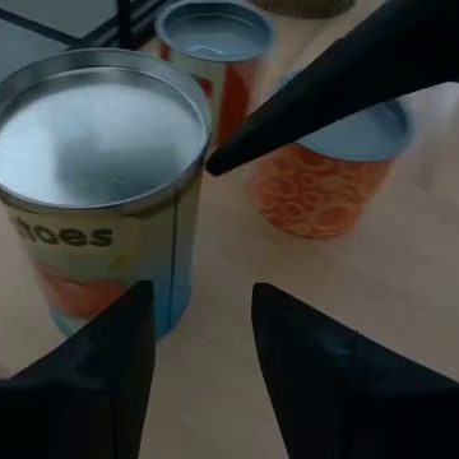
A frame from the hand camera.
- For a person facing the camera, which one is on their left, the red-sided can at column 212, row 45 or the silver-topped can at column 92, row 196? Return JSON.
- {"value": "the red-sided can"}
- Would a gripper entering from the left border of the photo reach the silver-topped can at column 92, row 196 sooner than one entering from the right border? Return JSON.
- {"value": "yes"}
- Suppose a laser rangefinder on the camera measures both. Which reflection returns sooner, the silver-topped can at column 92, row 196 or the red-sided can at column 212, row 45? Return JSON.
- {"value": "the silver-topped can"}
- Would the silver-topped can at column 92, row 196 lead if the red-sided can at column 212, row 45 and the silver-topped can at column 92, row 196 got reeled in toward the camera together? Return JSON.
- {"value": "yes"}
